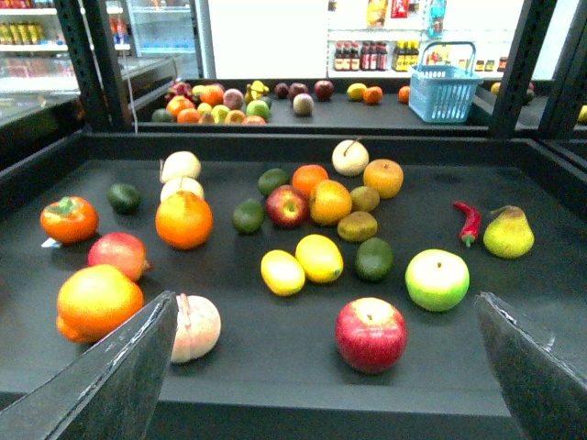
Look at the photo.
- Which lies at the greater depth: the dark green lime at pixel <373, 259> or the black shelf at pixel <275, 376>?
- The dark green lime
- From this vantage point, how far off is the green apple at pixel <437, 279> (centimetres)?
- 50.1 centimetres
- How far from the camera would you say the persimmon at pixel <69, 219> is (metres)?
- 0.652 metres
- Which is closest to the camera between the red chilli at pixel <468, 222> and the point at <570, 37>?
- The red chilli at pixel <468, 222>
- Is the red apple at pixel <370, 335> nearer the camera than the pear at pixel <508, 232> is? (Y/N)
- Y
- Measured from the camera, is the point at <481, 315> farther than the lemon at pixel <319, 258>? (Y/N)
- N
